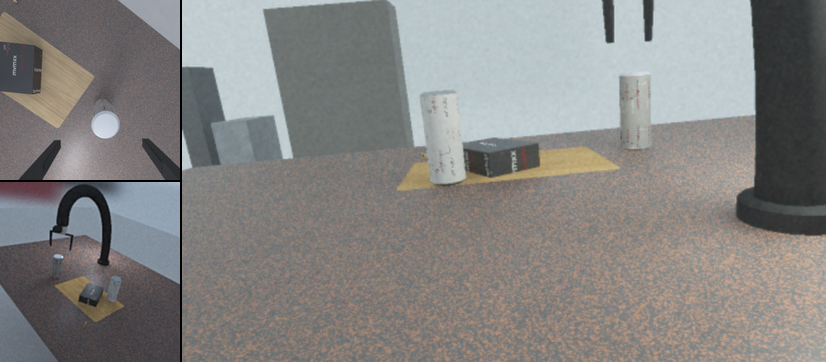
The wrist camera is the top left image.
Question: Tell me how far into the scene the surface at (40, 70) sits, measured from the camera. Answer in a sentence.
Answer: The surface at (40, 70) lies at roughly 30.5 centimetres from the camera.

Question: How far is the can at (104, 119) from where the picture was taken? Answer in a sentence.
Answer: In this image, the depth of the can at (104, 119) is roughly 16.7 centimetres.

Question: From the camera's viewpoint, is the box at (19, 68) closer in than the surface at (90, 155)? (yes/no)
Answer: Yes

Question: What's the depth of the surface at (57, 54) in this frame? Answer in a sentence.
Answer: Along the camera's viewing axis, the surface at (57, 54) is 30.0 centimetres out.

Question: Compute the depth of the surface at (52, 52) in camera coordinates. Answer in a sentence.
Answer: From the lens, the surface at (52, 52) is about 30.1 centimetres away.

